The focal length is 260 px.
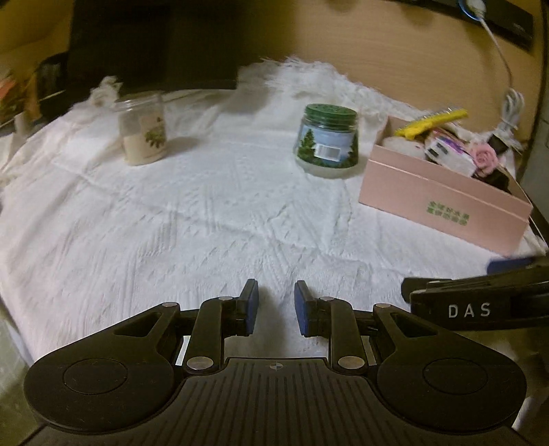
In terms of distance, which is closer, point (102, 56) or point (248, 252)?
point (248, 252)

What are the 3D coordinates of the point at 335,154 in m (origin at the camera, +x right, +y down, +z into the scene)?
(0.068, -0.084, 0.284)

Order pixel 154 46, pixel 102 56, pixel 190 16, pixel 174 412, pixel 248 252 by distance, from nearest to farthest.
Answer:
pixel 174 412, pixel 248 252, pixel 190 16, pixel 154 46, pixel 102 56

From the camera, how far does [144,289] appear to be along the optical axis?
0.537 ft

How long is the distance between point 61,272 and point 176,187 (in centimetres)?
16.1

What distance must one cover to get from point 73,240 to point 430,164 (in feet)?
1.165

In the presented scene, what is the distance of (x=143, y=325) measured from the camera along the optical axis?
0.254ft

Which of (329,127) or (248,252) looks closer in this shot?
(248,252)

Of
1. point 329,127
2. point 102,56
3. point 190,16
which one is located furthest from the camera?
point 102,56

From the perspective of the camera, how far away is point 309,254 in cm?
19.9

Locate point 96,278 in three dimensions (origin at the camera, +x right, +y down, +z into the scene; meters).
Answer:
(-0.144, 0.041, 0.165)

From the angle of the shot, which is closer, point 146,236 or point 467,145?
point 146,236

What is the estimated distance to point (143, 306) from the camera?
15.2 centimetres

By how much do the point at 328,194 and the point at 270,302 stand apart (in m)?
0.154

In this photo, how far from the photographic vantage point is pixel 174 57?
40.6 centimetres

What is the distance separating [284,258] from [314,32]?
0.455 meters

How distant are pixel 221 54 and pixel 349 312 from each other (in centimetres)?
45.2

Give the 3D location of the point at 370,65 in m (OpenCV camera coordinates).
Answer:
(0.176, -0.303, 0.388)

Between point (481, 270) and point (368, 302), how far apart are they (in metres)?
0.136

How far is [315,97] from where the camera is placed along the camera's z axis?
1.334ft

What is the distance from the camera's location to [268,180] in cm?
29.5

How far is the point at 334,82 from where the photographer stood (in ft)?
1.304

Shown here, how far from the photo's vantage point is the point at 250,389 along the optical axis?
51 mm
